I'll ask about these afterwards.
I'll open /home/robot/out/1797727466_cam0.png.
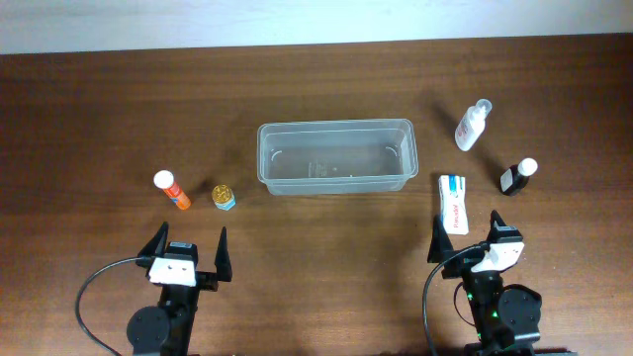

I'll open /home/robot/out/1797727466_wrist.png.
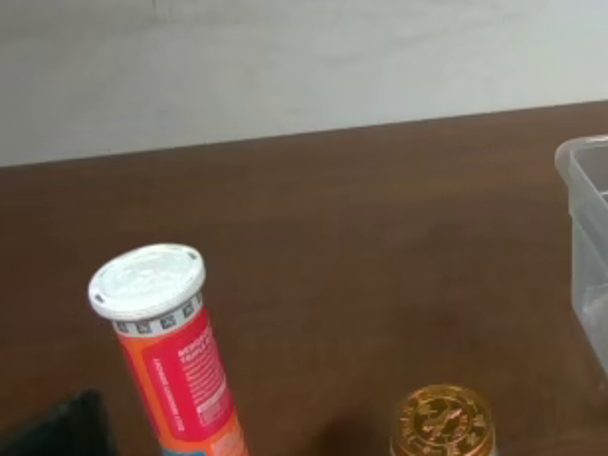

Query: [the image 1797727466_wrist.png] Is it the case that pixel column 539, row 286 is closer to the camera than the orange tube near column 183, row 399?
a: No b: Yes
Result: a
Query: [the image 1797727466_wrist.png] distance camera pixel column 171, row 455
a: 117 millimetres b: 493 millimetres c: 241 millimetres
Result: c
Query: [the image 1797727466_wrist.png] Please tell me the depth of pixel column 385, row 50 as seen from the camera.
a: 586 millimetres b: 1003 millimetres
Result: a
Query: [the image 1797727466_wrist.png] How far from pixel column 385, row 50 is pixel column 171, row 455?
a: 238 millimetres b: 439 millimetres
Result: b
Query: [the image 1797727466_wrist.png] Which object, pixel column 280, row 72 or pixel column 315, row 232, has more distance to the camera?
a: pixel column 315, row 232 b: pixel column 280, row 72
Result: b
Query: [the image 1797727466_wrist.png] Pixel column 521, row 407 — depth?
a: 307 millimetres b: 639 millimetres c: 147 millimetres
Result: a
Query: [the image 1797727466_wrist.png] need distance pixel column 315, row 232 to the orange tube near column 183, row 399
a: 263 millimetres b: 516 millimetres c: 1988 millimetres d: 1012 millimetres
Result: a
